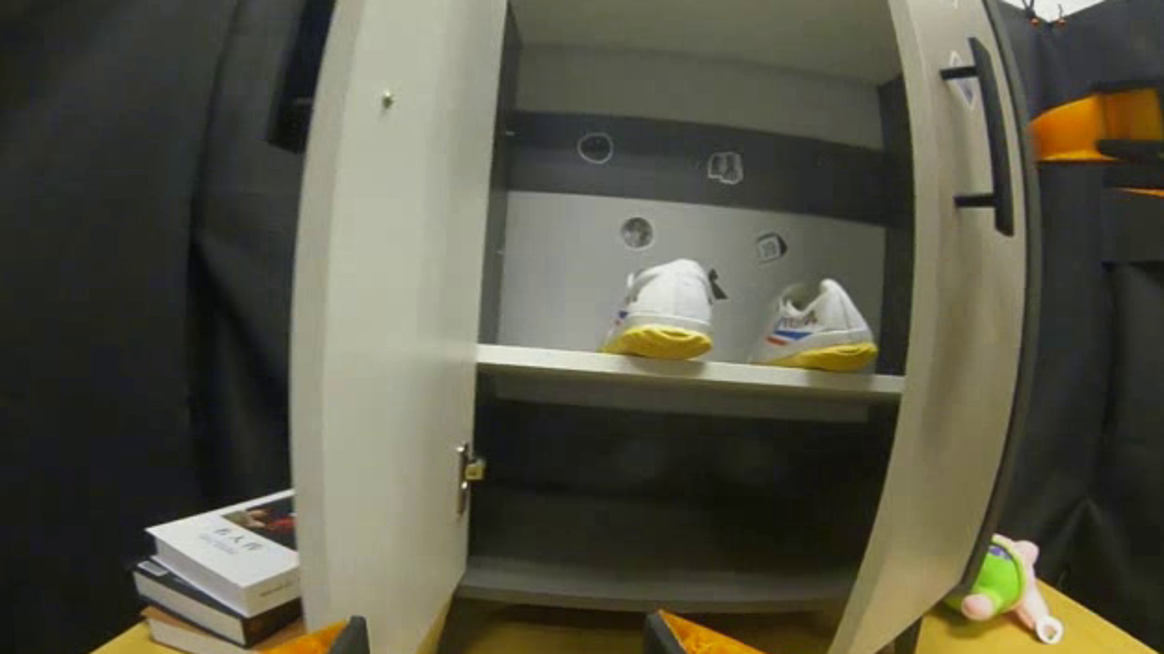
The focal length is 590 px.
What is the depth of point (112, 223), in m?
0.670
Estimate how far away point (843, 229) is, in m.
0.638
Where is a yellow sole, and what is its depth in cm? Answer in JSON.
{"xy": [655, 340], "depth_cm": 40.1}
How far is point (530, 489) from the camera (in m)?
0.660
